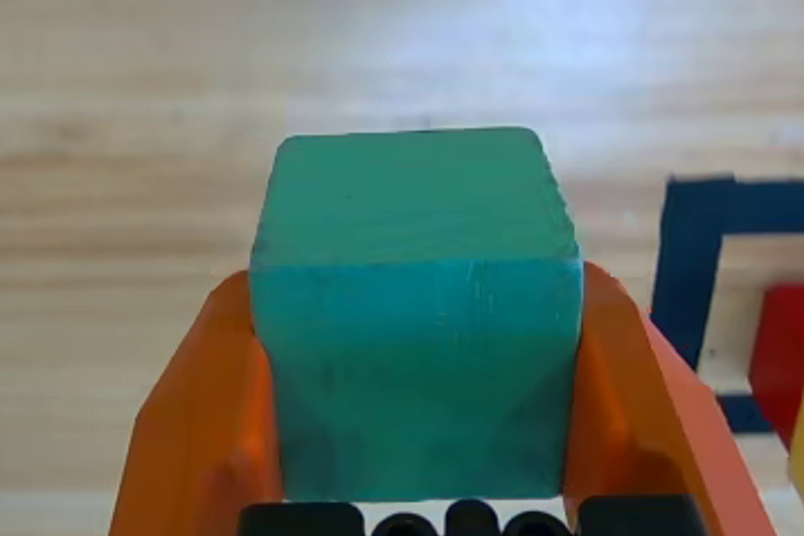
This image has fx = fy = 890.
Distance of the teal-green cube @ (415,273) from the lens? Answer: about 0.111 m
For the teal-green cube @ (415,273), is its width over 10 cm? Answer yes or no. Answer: no
